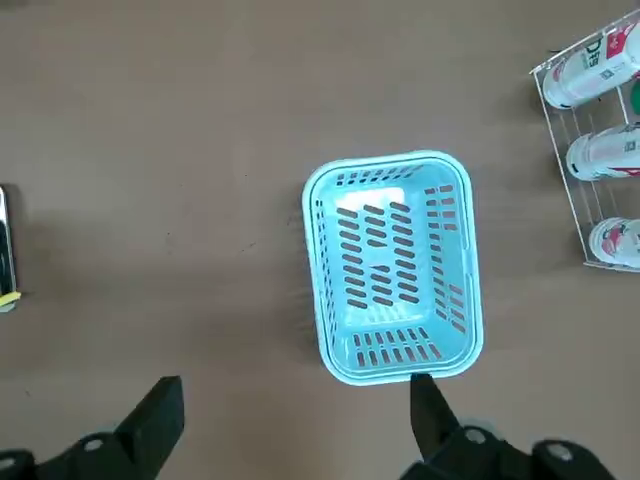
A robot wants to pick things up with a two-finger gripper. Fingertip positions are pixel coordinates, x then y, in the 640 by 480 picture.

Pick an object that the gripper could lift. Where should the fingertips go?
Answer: [[300, 278], [357, 264]]

